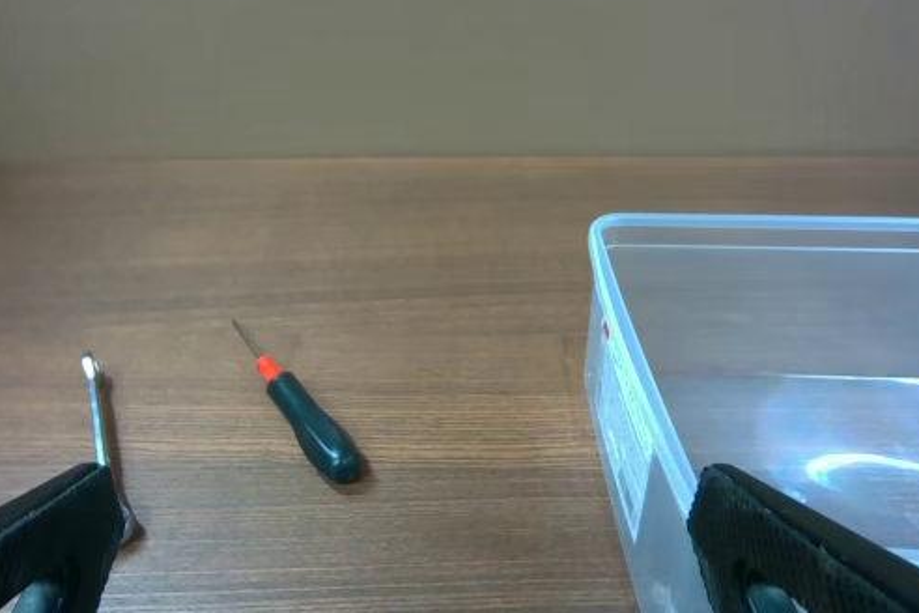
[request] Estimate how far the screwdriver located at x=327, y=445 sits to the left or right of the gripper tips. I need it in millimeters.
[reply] About 39 mm to the left, I think.
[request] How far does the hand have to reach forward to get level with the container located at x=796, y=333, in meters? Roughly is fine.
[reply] Approximately 0.21 m.
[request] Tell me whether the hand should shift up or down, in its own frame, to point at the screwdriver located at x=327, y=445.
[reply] Go down.
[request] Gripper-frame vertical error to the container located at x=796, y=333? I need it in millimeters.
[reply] It's 99 mm down in the gripper's frame.
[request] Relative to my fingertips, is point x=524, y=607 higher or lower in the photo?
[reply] Point x=524, y=607 is lower in the photo.
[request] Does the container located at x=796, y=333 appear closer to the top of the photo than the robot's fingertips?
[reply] Yes.
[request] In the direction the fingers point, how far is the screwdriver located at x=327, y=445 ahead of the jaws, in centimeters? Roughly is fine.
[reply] It's 16 cm.
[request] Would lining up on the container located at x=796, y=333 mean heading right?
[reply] Yes
